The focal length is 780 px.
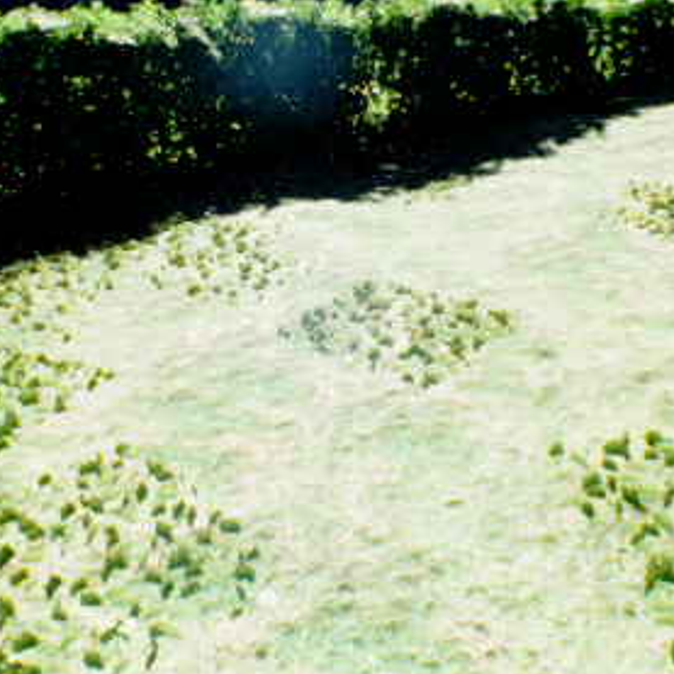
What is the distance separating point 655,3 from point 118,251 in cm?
1507

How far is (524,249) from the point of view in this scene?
8.04 m

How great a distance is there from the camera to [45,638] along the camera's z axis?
3.37m

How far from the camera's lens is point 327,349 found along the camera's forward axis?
18.3ft

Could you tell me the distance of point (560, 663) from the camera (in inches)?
127

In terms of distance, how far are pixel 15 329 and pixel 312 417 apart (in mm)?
2776

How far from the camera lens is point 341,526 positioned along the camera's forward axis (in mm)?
3935

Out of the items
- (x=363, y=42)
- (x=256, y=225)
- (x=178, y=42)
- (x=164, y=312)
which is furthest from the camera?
(x=363, y=42)

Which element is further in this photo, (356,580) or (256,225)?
(256,225)

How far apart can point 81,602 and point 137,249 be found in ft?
16.0

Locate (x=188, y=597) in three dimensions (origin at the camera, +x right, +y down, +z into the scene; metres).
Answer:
(-0.64, 1.05, 3.56)

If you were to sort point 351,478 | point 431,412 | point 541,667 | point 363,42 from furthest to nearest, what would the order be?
point 363,42
point 431,412
point 351,478
point 541,667

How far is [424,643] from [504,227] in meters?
6.17

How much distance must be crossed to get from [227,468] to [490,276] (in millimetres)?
3548

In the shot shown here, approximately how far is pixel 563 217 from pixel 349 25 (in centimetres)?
454

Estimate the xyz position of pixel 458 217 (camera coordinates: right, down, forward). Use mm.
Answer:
(1436, -1461, 9244)

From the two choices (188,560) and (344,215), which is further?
(344,215)

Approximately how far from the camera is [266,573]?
12.1 ft

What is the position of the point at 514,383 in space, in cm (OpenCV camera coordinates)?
(110, 24, 512)

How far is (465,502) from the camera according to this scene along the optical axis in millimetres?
4071

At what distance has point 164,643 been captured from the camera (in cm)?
335

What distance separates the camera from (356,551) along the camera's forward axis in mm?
3784

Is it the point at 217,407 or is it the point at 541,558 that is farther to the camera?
the point at 217,407
